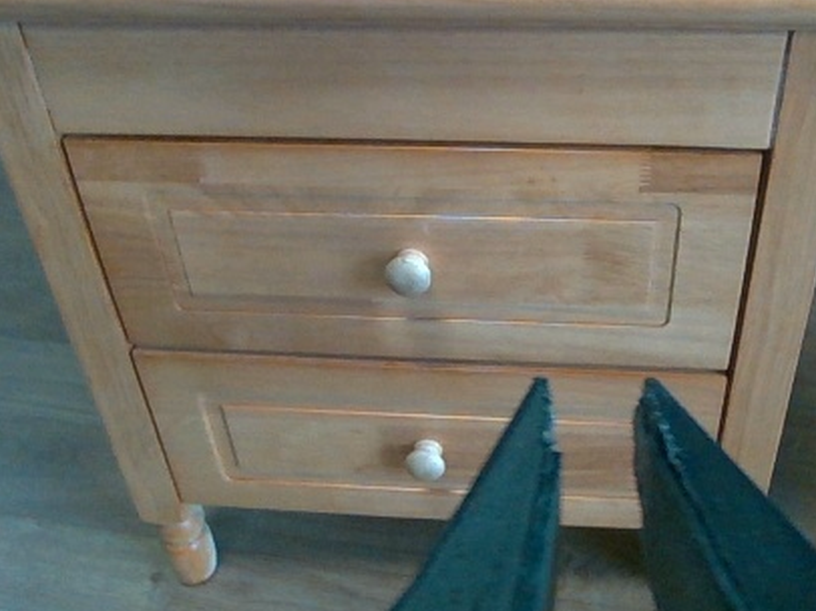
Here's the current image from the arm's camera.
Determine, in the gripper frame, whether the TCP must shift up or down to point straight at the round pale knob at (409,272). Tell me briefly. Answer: It's down.
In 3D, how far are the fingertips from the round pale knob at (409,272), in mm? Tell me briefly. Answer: Close to 335mm.
